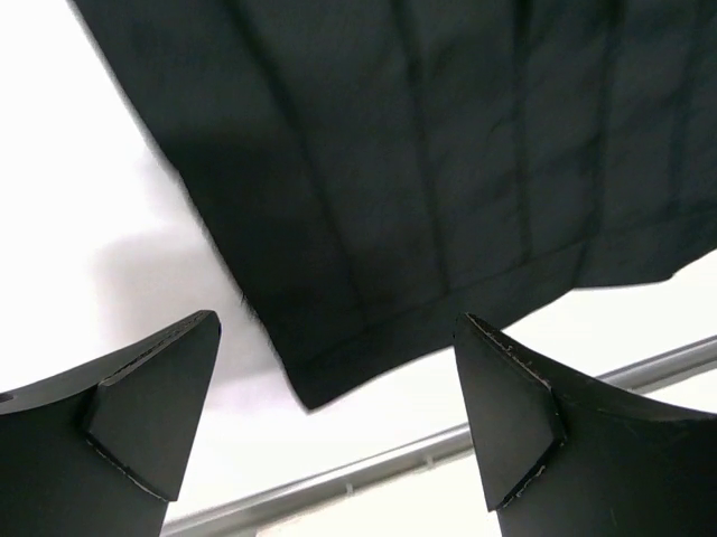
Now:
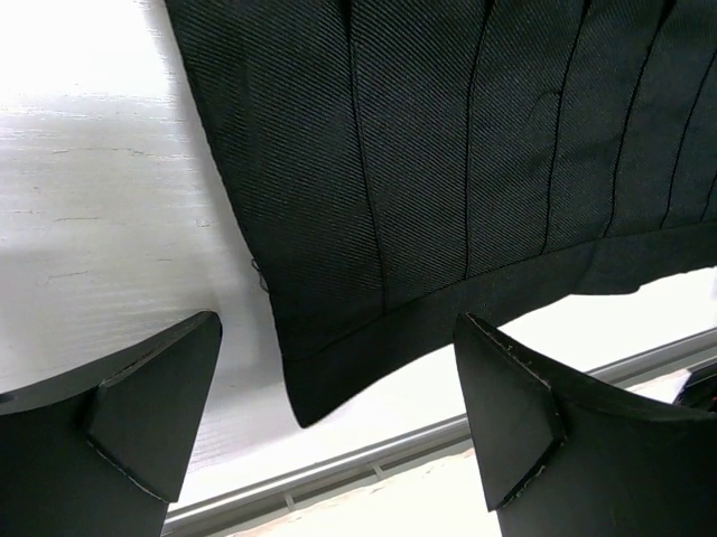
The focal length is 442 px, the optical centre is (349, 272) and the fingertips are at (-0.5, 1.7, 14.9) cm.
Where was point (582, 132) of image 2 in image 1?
[549, 146]
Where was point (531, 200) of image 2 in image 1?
[506, 215]
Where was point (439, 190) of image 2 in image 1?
[405, 221]
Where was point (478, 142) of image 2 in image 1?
[438, 176]
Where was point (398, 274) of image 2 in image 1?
[375, 294]
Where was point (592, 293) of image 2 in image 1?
[600, 286]
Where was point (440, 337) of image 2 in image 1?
[433, 342]
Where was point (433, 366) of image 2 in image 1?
[441, 364]
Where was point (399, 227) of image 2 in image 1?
[370, 255]
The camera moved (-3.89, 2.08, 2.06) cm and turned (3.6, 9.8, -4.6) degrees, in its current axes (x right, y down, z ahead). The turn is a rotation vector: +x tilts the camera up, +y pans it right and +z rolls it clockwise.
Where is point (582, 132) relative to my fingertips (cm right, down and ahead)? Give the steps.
Same point in image 1: (549, 146)
Lens distortion: small
With the camera's turn undone = (549, 146) rotated by (-3.6, -9.8, 4.6) degrees = (469, 194)
Disparity in x = 469 - 582 = -113 px
Pixels from centre = 469 - 349 = 120 px
Depth = (focal length * move right - pixels from centre * move ahead) / disparity = (442 * (-3.89) - 120 * 2.06) / (-113) = (-1719.38 - 247.2) / (-113) = -1966.58 / (-113) = 17.4 cm
Right of the camera ≈ 9.3 cm
Down from the camera ≈ -5.6 cm
Offset = (right, down, depth) - fingertips = (9.3, -5.6, 17.4) - (-0.5, 1.7, 14.9) = (9.8, -7.3, 2.5) cm
Would the fingertips close on that exact spot? no
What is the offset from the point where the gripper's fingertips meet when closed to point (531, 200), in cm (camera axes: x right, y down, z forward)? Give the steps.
Same point in image 1: (506, 215)
Lens distortion: small
With the camera's turn undone = (506, 215) rotated by (-3.6, -9.8, 4.6) degrees = (427, 254)
Disparity in x = 427 - 531 = -104 px
Pixels from centre = 427 - 349 = 78 px
Depth = (focal length * move right - pixels from centre * move ahead) / disparity = (442 * (-3.89) - 78 * 2.06) / (-104) = (-1719.38 - 160.68) / (-104) = -1880.06 / (-104) = 18.1 cm
Right of the camera = (x - centre x) * depth / focal length = (531 - 349) * 18.1 / 442 = 7.5 cm
Down from the camera = (y - centre y) * depth / focal length = (200 - 272) * 18.1 / 442 = -2.9 cm
Offset = (right, down, depth) - fingertips = (7.5, -2.9, 18.1) - (-0.5, 1.7, 14.9) = (8.0, -4.6, 3.2) cm
Would the fingertips close on that exact spot? no
